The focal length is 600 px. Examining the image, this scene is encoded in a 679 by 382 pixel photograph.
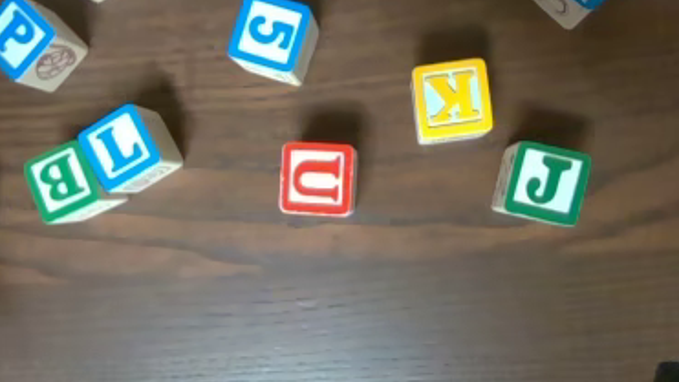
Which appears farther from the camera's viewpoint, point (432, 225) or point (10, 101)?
point (10, 101)

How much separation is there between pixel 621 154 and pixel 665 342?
87 millimetres

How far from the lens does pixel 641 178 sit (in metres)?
0.268

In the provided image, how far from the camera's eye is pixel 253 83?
0.940ft

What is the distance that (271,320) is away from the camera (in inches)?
11.20

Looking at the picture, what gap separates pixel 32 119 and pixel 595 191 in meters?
0.275

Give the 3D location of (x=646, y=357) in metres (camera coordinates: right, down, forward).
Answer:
(0.139, 0.075, 0.267)

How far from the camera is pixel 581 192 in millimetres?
241

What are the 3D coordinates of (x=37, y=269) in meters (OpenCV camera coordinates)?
(-0.154, 0.040, 0.297)

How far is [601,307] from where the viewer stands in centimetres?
26.9

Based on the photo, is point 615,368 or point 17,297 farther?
point 17,297

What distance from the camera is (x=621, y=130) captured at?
10.61 inches

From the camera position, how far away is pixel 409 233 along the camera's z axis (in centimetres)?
27.8

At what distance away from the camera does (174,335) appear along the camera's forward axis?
0.289 metres

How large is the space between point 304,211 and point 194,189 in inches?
2.62

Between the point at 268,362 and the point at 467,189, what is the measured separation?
126 mm

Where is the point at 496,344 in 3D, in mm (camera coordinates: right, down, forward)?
(73, 71, 274)

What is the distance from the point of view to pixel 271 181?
28.5 cm

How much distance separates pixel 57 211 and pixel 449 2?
0.663ft

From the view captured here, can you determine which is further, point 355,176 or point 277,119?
point 277,119

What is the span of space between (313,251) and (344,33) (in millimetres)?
104
